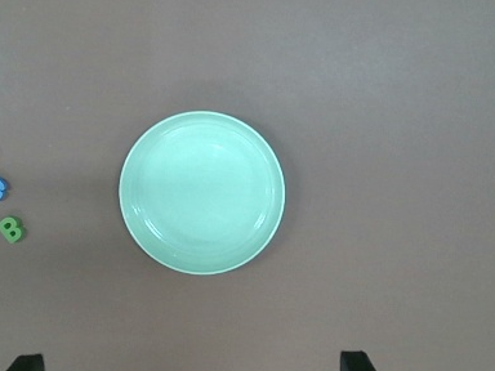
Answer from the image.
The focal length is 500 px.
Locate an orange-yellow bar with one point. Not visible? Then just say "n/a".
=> n/a
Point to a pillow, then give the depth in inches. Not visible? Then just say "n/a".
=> n/a
